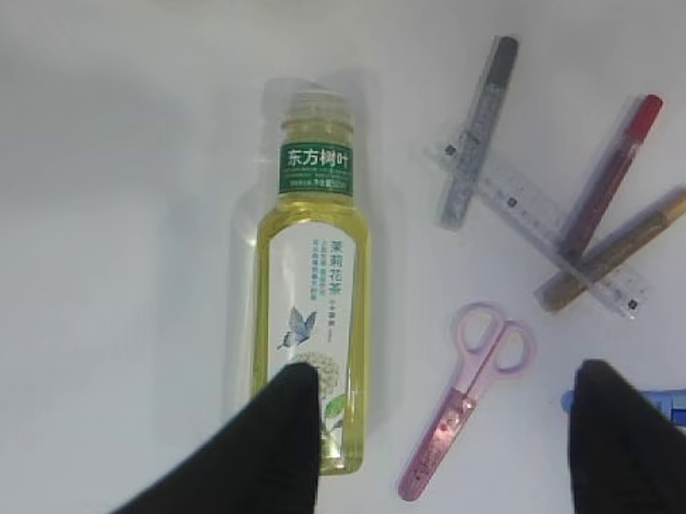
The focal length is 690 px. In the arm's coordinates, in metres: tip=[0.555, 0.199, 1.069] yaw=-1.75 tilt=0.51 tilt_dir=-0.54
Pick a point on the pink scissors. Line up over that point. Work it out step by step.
Pink scissors: at (484, 362)
Going straight down, the gripper lands at: (351, 343)
Error right in the image ≈ 0.086 m
Error up in the image ≈ -0.016 m
Image right, in the arm's axes = (cos(yaw), sin(yaw)) = (cos(-1.75), sin(-1.75)) = (-0.178, -0.984)
Image up, in the arm's axes = (-sin(yaw), cos(yaw)) = (0.984, -0.178)
Move = error right × image right + error up × image up = 0.086 × (-0.178, -0.984) + (-0.016) × (0.984, -0.178) = (-0.031, -0.082) m
Goal = tip + move = (0.555, 0.199) + (-0.031, -0.082) = (0.524, 0.117) m
Length of the move = √((-0.031)² + (-0.082)²) = 0.088 m
Lined up before the move (within 0.02 m)? 0.088 ≥ 0.02, so no
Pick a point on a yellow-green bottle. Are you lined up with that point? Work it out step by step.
Yellow-green bottle: at (312, 236)
Going straight down, the gripper lands at: (351, 343)
Error right in the image ≈ -0.021 m
Error up in the image ≈ 0.055 m
Image right, in the arm's axes = (cos(yaw), sin(yaw)) = (cos(-1.75), sin(-1.75)) = (-0.178, -0.984)
Image up, in the arm's axes = (-sin(yaw), cos(yaw)) = (0.984, -0.178)
Move = error right × image right + error up × image up = -0.021 × (-0.178, -0.984) + 0.055 × (0.984, -0.178) = (0.058, 0.011) m
Goal = tip + move = (0.555, 0.199) + (0.058, 0.011) = (0.613, 0.210) m
Length of the move = √(0.058² + 0.011²) = 0.059 m
Lined up (within 0.02 m)? 0.059 ≥ 0.02, so no
